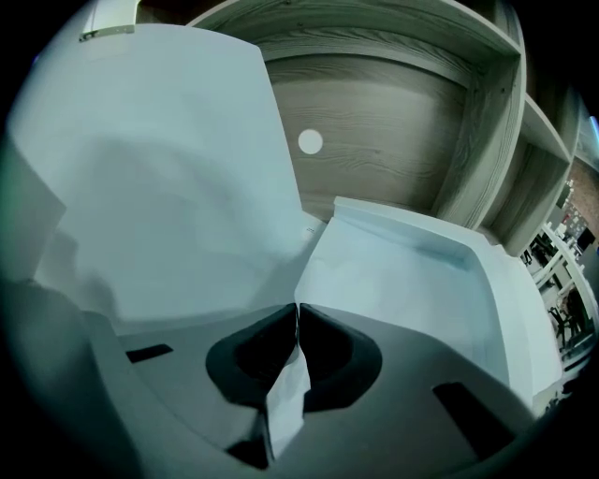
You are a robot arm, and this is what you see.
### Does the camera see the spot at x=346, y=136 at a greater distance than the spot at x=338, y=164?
nope

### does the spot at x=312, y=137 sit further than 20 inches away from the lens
nope

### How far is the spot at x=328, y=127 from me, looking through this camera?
8.9 inches

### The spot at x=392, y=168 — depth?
9.4 inches

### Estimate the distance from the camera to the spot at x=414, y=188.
9.8 inches

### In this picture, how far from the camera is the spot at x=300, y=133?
9.6 inches

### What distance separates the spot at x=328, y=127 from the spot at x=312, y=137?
1.4 inches

